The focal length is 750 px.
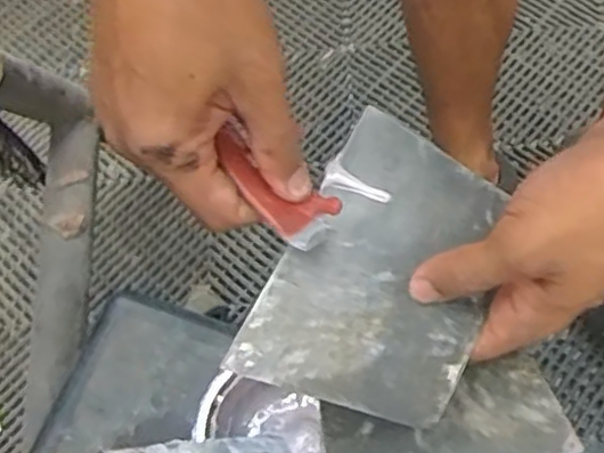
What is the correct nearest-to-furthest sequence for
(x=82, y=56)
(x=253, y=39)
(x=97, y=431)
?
(x=253, y=39) < (x=97, y=431) < (x=82, y=56)

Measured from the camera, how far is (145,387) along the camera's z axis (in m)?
0.629

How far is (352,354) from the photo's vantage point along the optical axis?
0.346 metres

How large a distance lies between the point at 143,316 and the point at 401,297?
349mm

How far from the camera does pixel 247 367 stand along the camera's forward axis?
35.2cm

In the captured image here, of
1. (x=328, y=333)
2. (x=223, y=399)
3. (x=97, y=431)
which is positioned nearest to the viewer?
(x=328, y=333)

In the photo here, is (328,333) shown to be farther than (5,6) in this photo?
No

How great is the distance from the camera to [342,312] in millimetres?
353

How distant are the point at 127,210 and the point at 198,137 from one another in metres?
0.774

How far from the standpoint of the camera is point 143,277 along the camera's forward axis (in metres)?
1.028

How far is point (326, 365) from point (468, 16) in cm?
48.7

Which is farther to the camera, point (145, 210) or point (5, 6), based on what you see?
point (5, 6)

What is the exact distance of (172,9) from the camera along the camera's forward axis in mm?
300

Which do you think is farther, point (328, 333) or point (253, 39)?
point (328, 333)

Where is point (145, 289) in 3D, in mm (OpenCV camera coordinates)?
(-202, 81, 1017)

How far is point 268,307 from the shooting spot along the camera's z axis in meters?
0.357

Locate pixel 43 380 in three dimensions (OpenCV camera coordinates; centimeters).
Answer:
(-22.7, 13.6, 70.7)

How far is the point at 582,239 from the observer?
280 millimetres

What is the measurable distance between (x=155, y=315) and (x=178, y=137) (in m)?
0.360

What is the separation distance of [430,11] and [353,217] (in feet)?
1.429

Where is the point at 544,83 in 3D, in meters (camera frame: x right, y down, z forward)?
(0.362, -0.213, 1.076)

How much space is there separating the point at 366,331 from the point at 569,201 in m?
0.116

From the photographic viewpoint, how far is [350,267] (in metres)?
0.359
